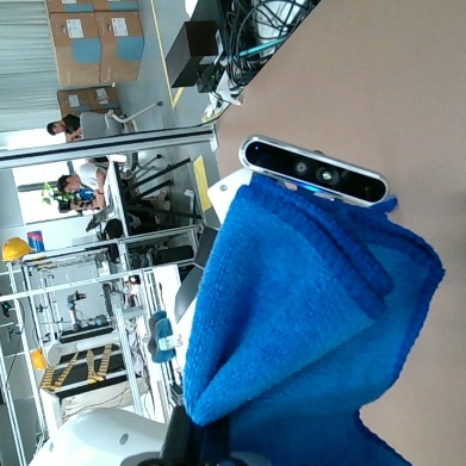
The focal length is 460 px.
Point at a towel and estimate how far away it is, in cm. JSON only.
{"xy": [317, 289], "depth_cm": 15.1}
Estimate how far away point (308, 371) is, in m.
0.16
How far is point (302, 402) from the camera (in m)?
0.16
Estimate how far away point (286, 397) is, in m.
0.16
